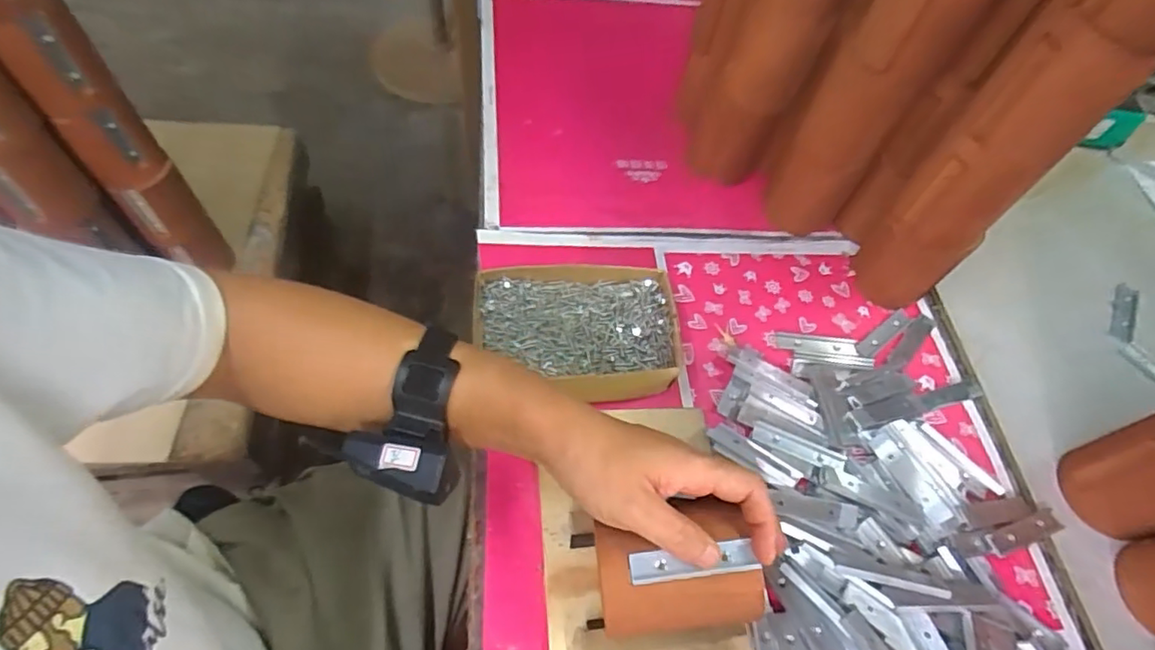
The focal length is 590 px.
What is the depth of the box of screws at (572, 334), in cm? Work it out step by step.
Edges: (474, 335), (679, 337)
Real span ≈ 18.1 cm
Span in pixels = √((679 − 474)² + (337 − 335)²) = 205 px
Distance = focal length × real span / span in pixels = 590 × 18.1 / 205 = 52.1 cm
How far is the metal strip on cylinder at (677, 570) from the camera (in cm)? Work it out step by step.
Edges: (629, 571), (754, 554)
Real span ≈ 7.8 cm
Span in pixels = √((754 − 629)² + (571 − 554)²) = 126 px
Distance = focal length × real span / span in pixels = 590 × 7.8 / 126 = 36.5 cm
